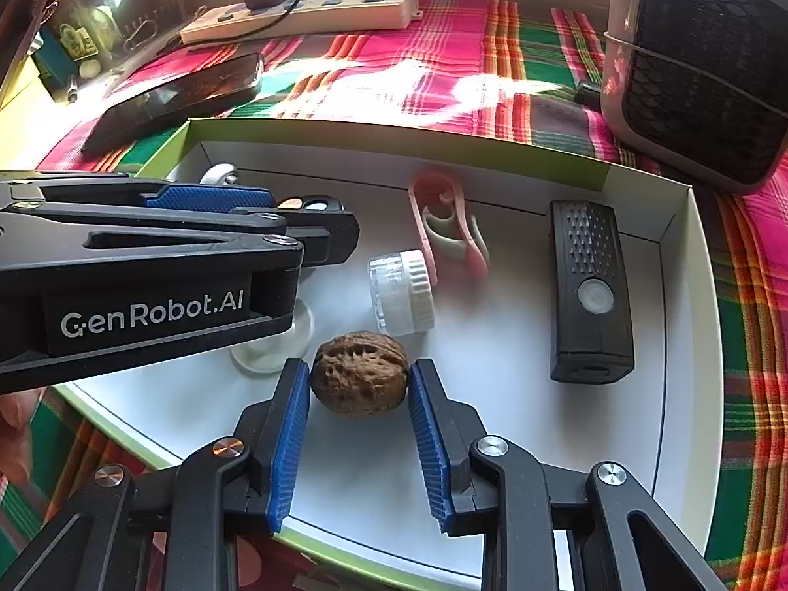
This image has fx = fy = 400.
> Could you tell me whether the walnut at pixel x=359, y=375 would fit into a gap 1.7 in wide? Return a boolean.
True
